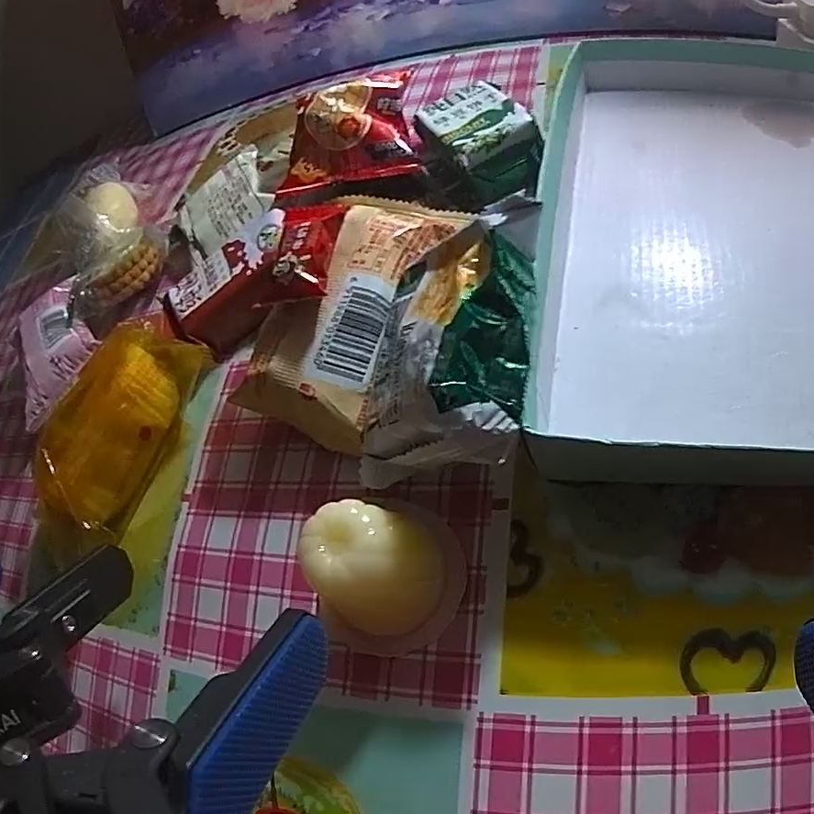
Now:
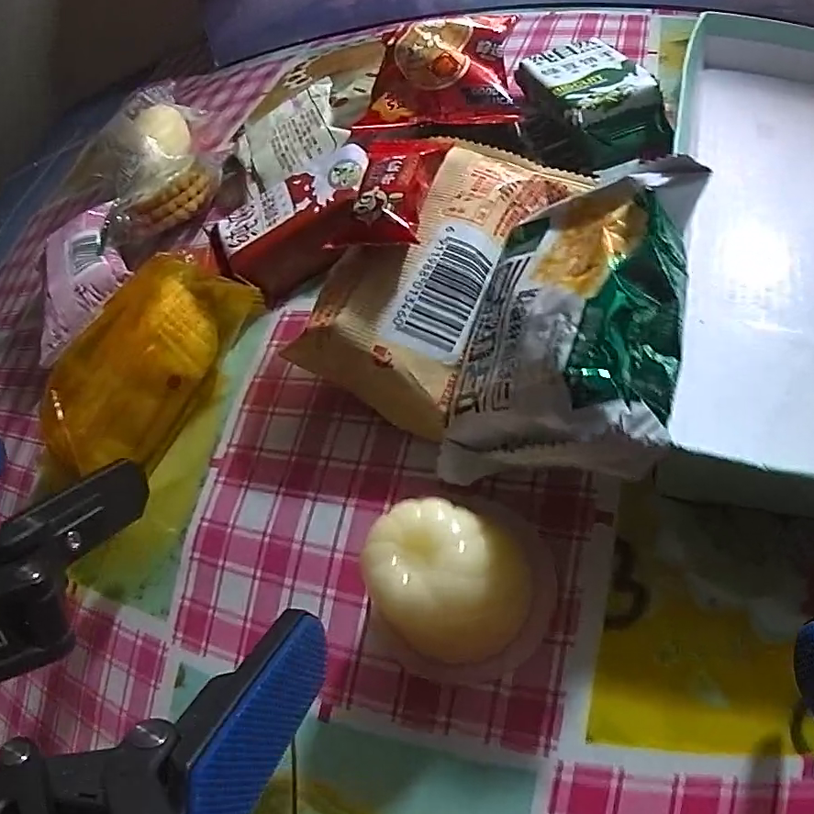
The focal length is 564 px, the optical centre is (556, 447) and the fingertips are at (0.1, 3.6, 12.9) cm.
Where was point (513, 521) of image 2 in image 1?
[424, 516]
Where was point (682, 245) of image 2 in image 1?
[530, 269]
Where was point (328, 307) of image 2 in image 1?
[262, 357]
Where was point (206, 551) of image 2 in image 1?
[185, 573]
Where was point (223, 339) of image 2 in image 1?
[182, 392]
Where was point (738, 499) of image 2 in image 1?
[606, 475]
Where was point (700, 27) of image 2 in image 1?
[575, 56]
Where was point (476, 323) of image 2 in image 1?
[379, 354]
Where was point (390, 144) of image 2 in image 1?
[300, 211]
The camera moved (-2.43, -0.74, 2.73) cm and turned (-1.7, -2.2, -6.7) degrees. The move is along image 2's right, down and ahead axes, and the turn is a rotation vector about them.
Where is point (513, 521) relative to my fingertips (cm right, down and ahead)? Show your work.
Same point in image 1: (424, 516)
Lens distortion: small
Corrected for the turn = (424, 516) rotated by (1.7, 2.2, 6.7) degrees = (441, 484)
Disparity in x = 441 − 513 = -72 px
Pixels from centre = 441 − 556 = -115 px
Depth = (focal length × move right − pixels from centre × move ahead) / disparity = (564 × (-2.43) − (-115) × 2.73) / (-72) = (-1370.52 − (-313.95)) / (-72) = -1056.57 / (-72) = 14.7 cm
Right of the camera = (x − centre x) × depth / focal length = (513 − 556) × 14.7 / 564 = -1.1 cm
Down from the camera = (y − centre y) × depth / focal length = (521 − 447) × 14.7 / 564 = 1.9 cm
Offset = (right, down, depth) − fingertips = (-1.1, 1.9, 14.7) − (0.1, 3.6, 12.9) = (-1.2, -1.7, 1.8) cm
Between the fingers? no
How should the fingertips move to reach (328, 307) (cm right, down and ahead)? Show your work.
Same point in image 1: (262, 357)
Lens distortion: too large to triangulate
Depth by eye ≈ 14.3 cm
Right of the camera ≈ -6.3 cm
Down from the camera ≈ -3.8 cm
Offset = (right, down, depth) − fingertips = (-6.3, -3.8, 14.3) − (0.1, 3.6, 12.9) = (-6.4, -7.4, 1.4) cm
Between the fingers? no
